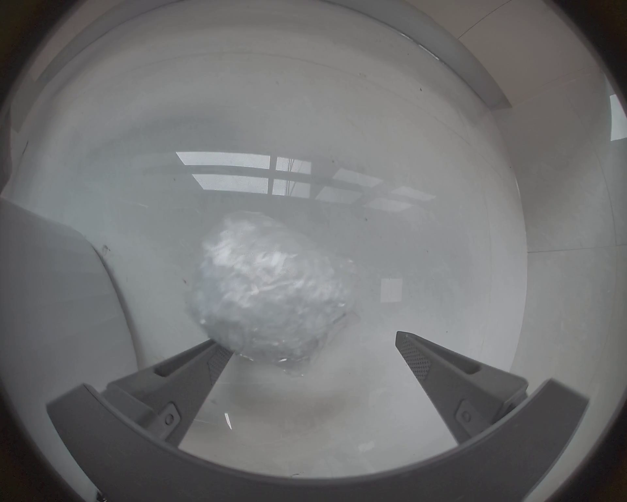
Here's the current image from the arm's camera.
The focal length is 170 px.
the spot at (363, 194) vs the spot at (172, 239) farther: the spot at (363, 194)
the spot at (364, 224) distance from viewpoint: 13.7 cm
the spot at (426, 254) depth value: 15.7 cm
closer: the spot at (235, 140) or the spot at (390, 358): the spot at (235, 140)
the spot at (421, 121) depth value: 17.8 cm
